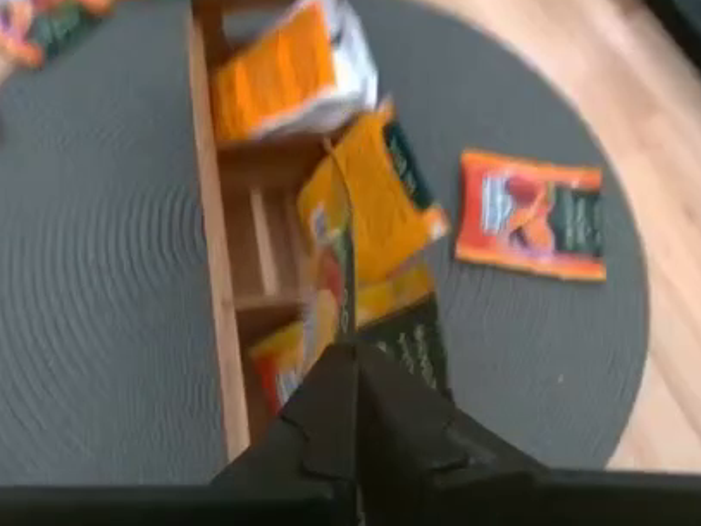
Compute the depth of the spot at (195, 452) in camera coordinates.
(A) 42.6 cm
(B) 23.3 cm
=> B
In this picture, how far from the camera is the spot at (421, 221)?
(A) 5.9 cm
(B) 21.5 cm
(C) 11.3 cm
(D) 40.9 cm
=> B
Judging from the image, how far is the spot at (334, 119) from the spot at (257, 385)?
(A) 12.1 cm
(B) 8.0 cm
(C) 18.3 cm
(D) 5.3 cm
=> A
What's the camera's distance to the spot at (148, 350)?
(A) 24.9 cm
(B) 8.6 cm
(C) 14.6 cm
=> A
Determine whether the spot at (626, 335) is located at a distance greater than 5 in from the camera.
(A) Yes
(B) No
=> A
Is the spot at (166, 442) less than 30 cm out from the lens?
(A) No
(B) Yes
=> B
